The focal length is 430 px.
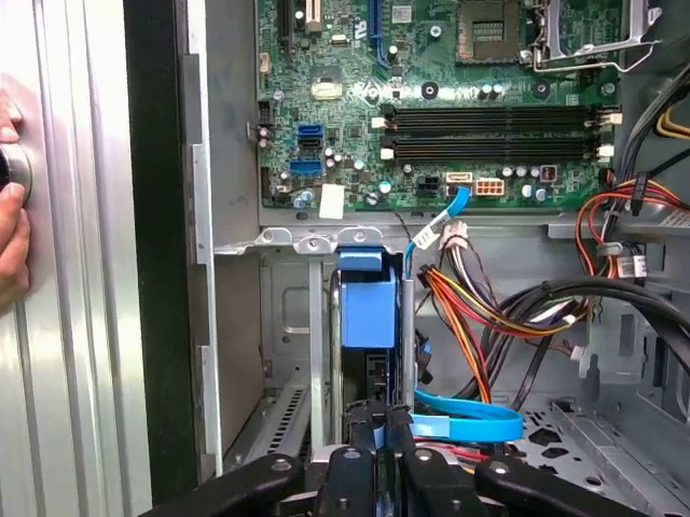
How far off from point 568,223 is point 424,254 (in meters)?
0.105

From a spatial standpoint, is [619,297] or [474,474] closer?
[474,474]

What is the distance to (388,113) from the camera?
0.924 ft

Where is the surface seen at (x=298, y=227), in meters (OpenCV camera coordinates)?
(-0.034, -0.026, 0.312)

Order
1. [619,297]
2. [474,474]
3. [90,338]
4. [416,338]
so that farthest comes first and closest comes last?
[90,338], [416,338], [619,297], [474,474]

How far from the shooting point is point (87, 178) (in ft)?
1.098

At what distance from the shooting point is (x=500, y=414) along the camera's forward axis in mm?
193

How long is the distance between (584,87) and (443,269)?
156 mm

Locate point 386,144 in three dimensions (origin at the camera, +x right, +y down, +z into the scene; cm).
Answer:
(2.7, -7.9, 28.2)

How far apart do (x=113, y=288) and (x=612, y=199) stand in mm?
378

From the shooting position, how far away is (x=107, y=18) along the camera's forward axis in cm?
32.0

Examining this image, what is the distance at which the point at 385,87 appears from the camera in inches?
11.65

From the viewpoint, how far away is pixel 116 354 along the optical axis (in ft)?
1.140

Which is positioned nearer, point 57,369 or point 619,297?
point 619,297

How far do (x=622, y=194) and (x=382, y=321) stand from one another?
0.637ft

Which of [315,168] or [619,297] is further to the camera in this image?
[315,168]

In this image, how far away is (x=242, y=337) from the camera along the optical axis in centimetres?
27.6

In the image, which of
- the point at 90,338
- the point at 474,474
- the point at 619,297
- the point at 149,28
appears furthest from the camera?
the point at 90,338

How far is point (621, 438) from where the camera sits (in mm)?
276

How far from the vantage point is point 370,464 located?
0.108 m

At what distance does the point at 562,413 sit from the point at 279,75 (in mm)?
311

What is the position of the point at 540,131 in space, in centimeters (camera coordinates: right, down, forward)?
(13.4, -9.0, 29.0)

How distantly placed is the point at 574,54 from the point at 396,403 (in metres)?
0.252
